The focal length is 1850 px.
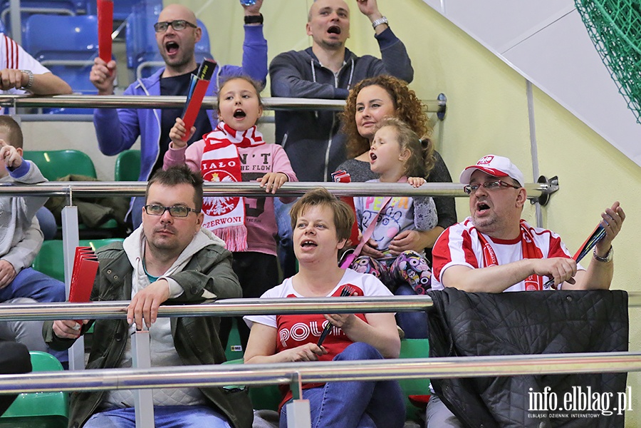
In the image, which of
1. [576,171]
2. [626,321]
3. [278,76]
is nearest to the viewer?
[626,321]

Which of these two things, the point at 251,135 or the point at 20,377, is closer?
the point at 20,377

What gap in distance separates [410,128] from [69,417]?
8.19 feet

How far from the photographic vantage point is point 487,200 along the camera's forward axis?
17.2ft

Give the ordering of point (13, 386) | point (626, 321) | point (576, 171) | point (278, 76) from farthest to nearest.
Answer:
point (278, 76), point (576, 171), point (626, 321), point (13, 386)

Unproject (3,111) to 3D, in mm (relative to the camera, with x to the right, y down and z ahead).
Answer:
(-1236, -399, 7219)

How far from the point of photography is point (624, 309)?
4.74 meters

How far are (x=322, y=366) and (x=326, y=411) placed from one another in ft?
4.31

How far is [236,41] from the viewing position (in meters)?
10.2

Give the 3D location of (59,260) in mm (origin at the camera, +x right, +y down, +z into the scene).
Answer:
(-957, 171, 6777)

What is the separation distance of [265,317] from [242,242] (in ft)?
4.39

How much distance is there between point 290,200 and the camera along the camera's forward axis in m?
6.72

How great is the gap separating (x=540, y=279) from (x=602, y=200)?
28.0 inches

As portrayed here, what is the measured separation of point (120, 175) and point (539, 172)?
7.54 ft

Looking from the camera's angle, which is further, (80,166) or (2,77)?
(80,166)

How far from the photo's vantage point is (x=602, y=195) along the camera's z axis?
5.84 meters

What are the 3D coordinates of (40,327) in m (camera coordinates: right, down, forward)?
(-0.85, 0.34, 5.58)

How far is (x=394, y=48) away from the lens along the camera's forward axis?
7.72 m

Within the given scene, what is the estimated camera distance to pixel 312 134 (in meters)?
7.65

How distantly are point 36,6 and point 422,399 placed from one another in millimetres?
5615

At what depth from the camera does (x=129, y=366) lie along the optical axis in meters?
4.89

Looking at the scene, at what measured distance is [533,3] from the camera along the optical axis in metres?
6.50
